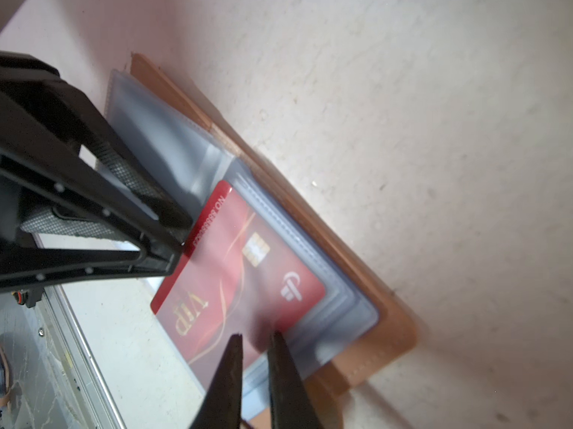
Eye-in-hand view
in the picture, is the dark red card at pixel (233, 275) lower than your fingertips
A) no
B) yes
A

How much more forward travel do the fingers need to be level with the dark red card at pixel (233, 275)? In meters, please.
0.018 meters.

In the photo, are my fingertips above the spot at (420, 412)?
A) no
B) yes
B

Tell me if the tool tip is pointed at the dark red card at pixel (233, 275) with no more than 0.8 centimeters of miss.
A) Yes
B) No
B

